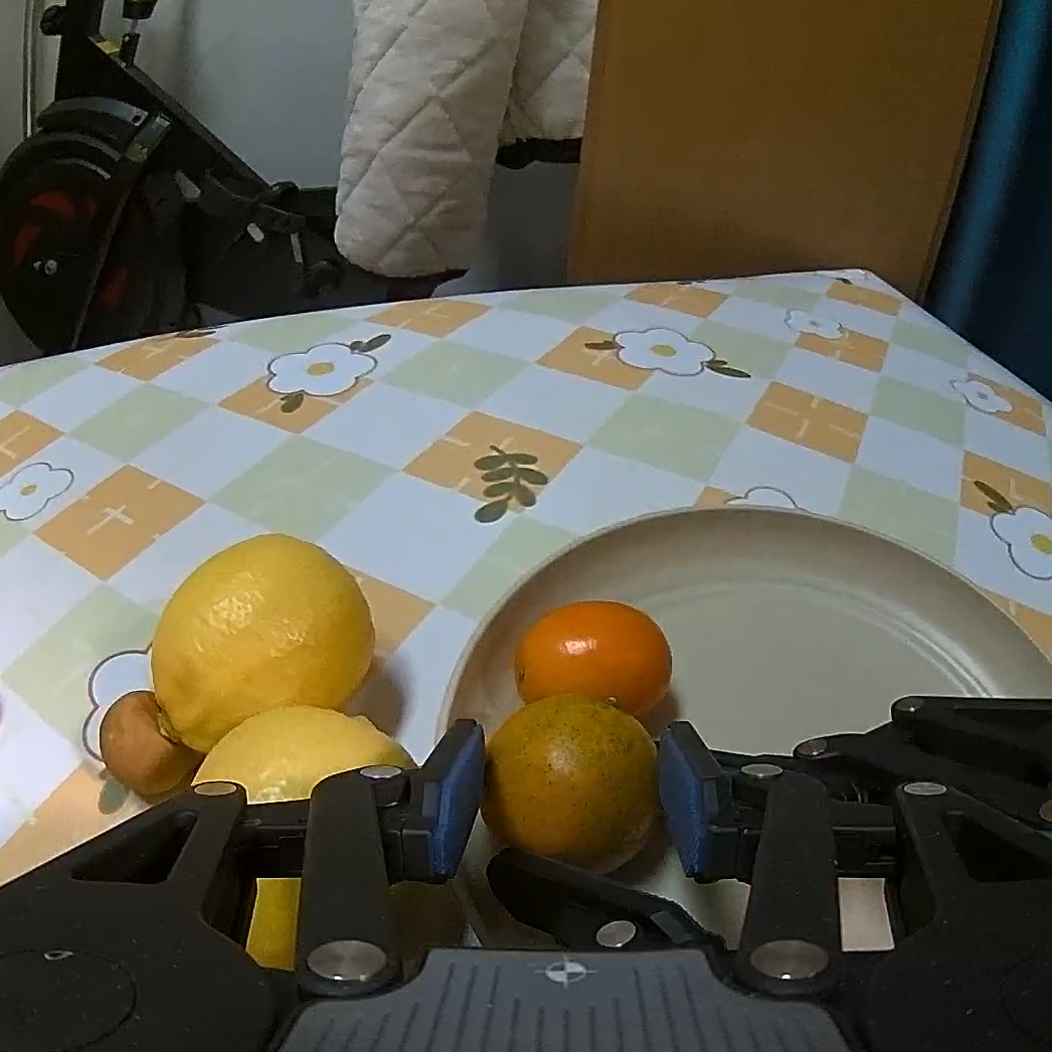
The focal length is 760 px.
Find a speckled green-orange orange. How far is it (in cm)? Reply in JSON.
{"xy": [571, 782], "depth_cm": 15.0}
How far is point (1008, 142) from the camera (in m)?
0.451
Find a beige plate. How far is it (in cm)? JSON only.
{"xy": [838, 606], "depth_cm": 24.6}
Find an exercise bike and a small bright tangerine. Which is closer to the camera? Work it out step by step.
Exercise bike: pixel (114, 214), depth ≈ 88.4 cm
Small bright tangerine: pixel (593, 657), depth ≈ 19.0 cm
Depths: 19.0 < 88.4
Closer: small bright tangerine
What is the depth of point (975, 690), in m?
0.222
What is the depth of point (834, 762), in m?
0.156
